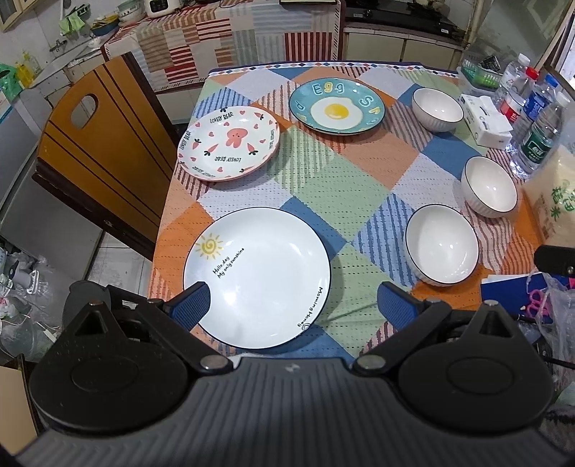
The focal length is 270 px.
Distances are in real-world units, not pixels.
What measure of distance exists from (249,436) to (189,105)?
5.848ft

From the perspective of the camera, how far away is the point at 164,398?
45mm

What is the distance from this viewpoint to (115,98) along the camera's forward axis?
502mm

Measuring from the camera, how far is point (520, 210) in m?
0.393

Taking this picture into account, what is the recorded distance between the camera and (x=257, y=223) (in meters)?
0.397

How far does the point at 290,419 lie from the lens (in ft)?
0.143

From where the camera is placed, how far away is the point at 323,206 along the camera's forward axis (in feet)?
1.410

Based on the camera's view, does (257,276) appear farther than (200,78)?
No

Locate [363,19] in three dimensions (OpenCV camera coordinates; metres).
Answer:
(0.384, -1.073, 1.085)

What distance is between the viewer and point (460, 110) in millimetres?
458

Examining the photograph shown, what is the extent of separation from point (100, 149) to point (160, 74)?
111.9 centimetres

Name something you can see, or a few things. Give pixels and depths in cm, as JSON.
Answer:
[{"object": "sun plate", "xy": [256, 277], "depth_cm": 37.3}]

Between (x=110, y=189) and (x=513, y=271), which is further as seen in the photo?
(x=110, y=189)

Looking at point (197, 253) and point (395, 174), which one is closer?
point (197, 253)

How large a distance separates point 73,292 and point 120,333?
3.183 feet

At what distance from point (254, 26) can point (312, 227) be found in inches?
48.32

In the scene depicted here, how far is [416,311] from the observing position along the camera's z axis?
96mm

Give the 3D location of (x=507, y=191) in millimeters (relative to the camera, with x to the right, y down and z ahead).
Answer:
(398, -56, 371)
